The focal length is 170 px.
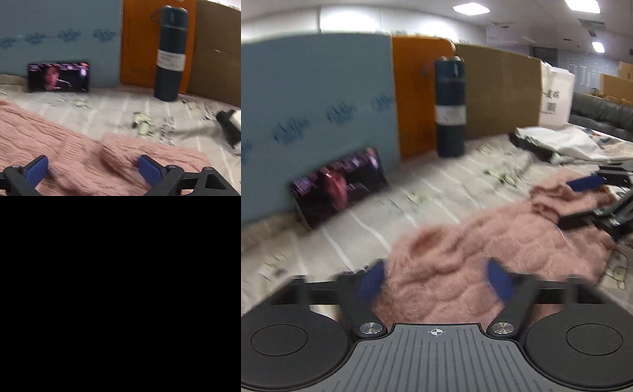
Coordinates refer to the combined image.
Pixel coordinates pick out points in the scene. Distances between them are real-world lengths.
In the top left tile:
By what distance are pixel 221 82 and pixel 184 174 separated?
44.4 cm

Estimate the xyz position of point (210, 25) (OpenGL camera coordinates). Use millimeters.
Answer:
(252, 203, -383)

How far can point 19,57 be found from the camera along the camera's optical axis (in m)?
0.377

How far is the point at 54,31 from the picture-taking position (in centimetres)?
37.0

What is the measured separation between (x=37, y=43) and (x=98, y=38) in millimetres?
154

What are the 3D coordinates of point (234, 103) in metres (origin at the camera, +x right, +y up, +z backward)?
(0.360, -0.007, -0.436)

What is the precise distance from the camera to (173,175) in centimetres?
8.0

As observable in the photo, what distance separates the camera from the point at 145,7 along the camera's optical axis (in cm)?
38.4

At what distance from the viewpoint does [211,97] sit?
0.455 meters

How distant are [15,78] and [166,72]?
39.0 centimetres

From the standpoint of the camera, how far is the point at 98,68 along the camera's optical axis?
1.392ft

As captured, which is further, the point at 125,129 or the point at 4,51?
the point at 4,51

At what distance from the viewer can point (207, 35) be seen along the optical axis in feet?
1.298

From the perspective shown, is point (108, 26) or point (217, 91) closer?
point (108, 26)

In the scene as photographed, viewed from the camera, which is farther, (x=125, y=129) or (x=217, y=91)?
(x=217, y=91)

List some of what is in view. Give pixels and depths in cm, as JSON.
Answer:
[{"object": "dark flask", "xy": [171, 53], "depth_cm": 36.3}, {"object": "blue panel", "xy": [43, 34], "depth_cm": 36.9}, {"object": "phone", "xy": [58, 77], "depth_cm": 39.6}]

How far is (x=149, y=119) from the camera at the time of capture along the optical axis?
26.2 cm

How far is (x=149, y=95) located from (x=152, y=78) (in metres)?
0.067
